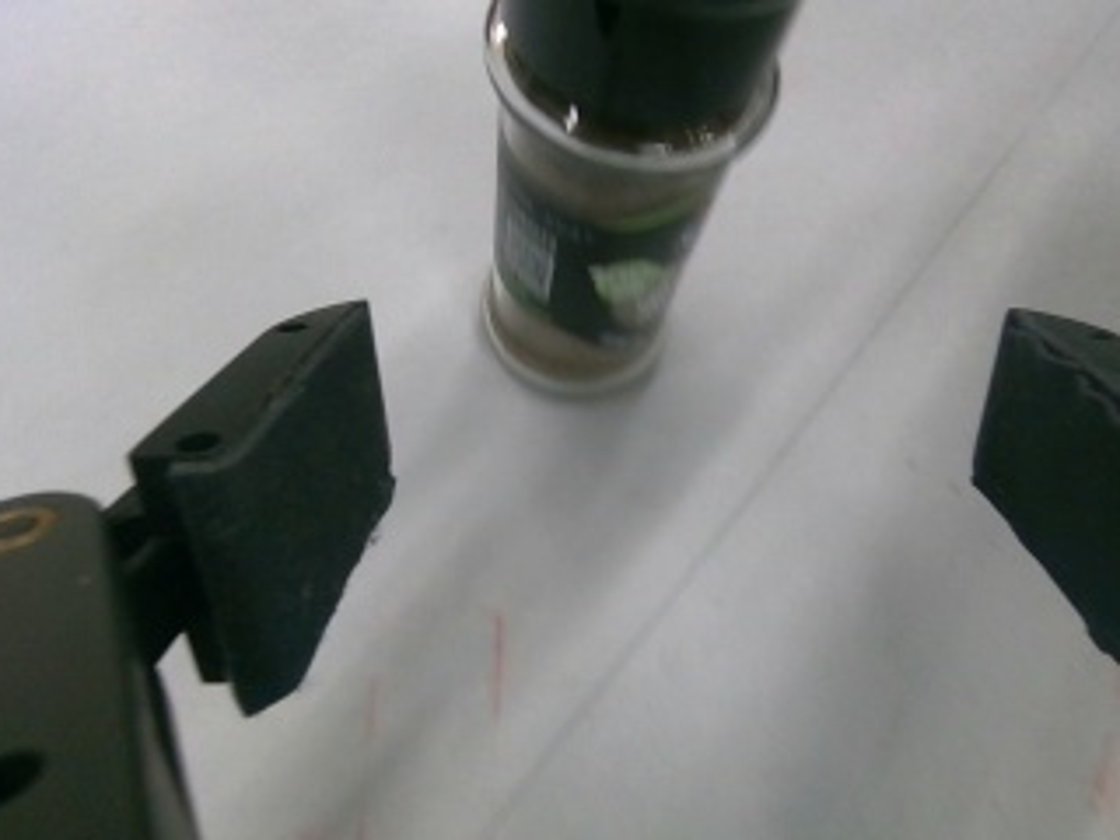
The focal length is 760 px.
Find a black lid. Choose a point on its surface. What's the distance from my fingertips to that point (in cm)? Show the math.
Where the fingertips would meet: pixel (671, 387), depth ≈ 10.8 cm
Black lid: pixel (656, 61), depth ≈ 8.8 cm
Ahead = object depth − fingertip depth = 8.8 − 10.8 = -2.0 cm
Right of the fingertips ≈ -0.3 cm
Down from the fingertips ≈ -3.7 cm
Total distance = √(ahead² + right² + down²) = √((-2.0)² + (-0.3)² + (-3.7)²) = 4.2 cm
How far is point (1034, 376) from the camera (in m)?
0.089
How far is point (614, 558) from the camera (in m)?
0.155
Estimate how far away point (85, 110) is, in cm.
17.2
